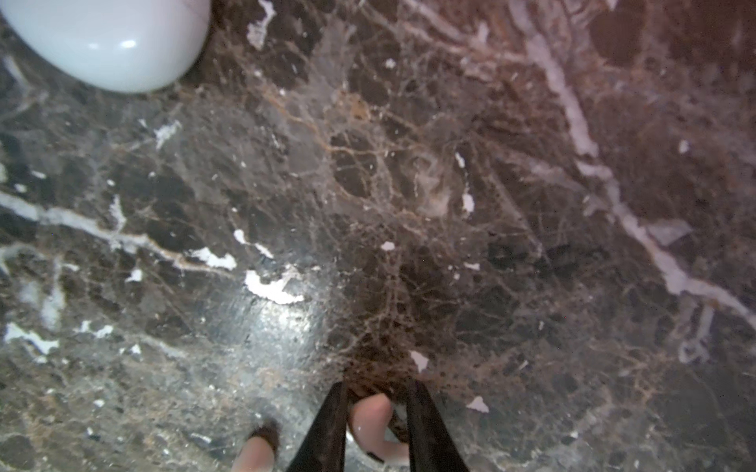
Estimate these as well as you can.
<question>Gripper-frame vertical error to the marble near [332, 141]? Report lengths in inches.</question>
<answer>3.0 in up</answer>
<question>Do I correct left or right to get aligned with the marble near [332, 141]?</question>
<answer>Left</answer>
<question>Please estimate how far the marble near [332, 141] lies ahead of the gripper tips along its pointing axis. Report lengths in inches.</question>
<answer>1.1 in</answer>
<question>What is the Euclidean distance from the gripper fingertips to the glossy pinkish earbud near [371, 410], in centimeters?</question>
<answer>0.4 cm</answer>
